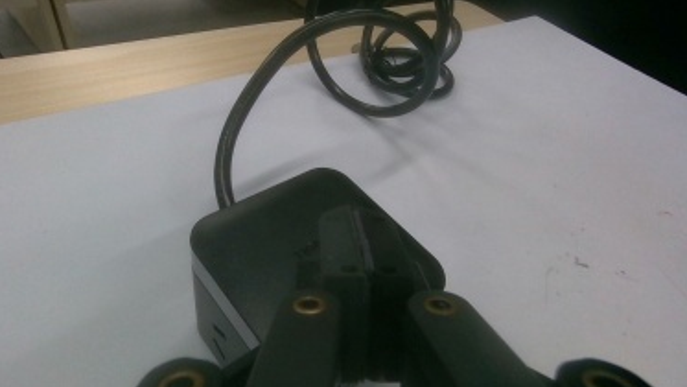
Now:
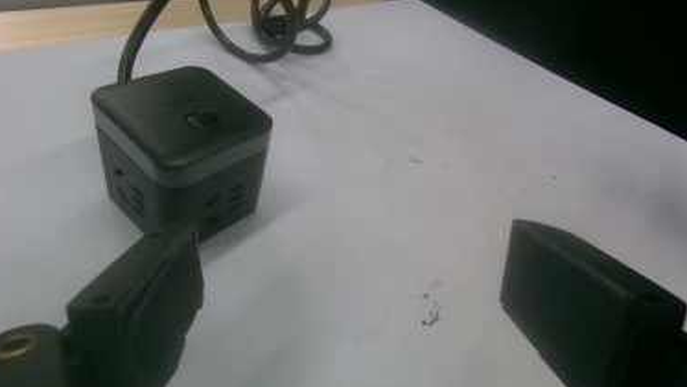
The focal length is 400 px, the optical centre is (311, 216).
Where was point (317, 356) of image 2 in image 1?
out of view
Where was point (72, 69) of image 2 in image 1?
[159, 128]
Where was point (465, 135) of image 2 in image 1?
[637, 219]
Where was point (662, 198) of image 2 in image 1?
out of view
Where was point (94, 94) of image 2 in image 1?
[194, 230]
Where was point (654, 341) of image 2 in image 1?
on the gripper
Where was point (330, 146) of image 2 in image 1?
[470, 242]
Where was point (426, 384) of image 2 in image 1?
out of view
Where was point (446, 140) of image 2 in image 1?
[614, 229]
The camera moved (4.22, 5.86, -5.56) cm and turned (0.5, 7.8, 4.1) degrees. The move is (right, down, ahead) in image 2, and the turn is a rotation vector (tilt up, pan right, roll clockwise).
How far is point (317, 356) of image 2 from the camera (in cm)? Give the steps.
Same point in image 1: out of view, so can't triangulate
Depth: about 17.0 cm
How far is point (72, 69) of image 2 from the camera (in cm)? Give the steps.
Same point in image 1: (159, 128)
Lens distortion: small
With the camera's turn undone = (159, 128) rotated by (-0.5, -7.8, -4.1) degrees = (87, 140)
Shift in y = 140 - 69 = 71 px
Pixels from centre = 140 - 216 = -76 px
Depth = (focal length * move down - pixels from centre * move ahead) / shift = (400 * 5.86 - (-76) * (-5.56)) / 71 = (2344 - 422.56) / 71 = 1921.44 / 71 = 27.1 cm
